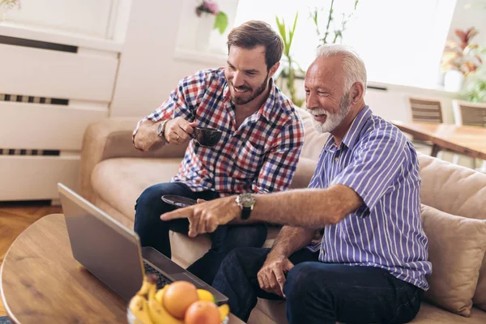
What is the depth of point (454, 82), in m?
5.730
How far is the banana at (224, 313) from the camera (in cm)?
131.6
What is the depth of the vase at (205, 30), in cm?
414.1
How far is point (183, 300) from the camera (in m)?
1.254
